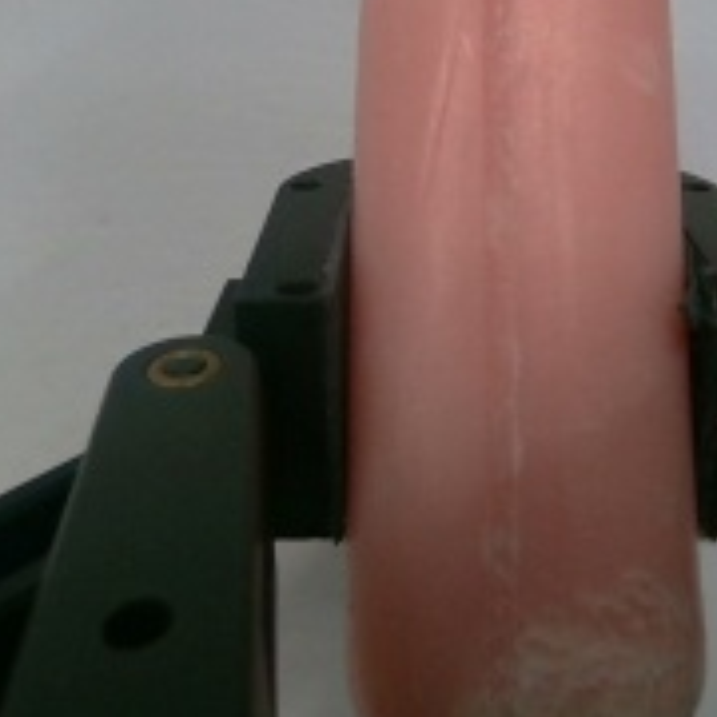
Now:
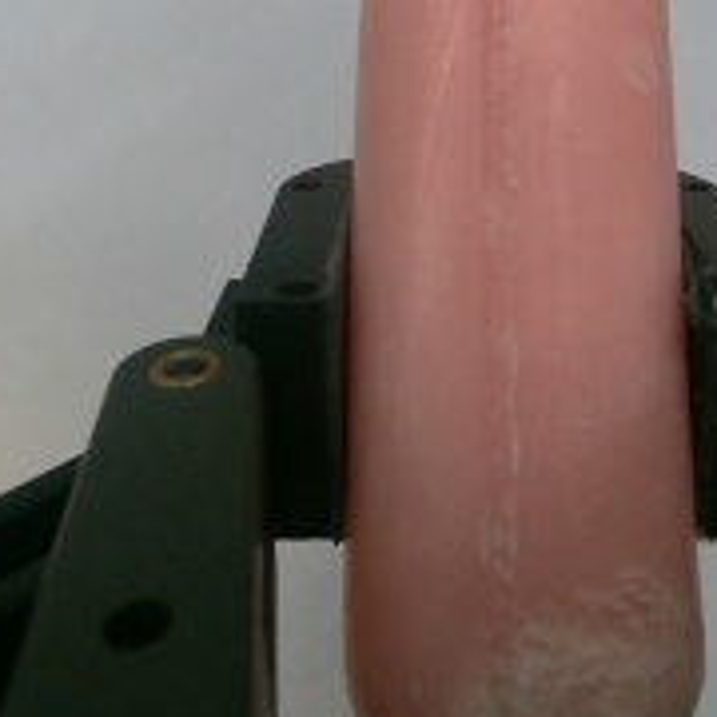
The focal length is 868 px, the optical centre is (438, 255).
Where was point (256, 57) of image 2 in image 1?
out of view
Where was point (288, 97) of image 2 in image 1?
out of view
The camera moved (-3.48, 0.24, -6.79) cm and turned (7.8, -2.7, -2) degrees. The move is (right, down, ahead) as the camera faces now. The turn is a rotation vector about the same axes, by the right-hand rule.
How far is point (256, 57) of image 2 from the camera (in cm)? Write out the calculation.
Match in image 1: out of view, so can't triangulate
Depth by eye ≈ 23.3 cm
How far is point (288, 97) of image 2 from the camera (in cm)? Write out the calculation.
Match in image 1: out of view, so can't triangulate
Depth by eye ≈ 22.9 cm
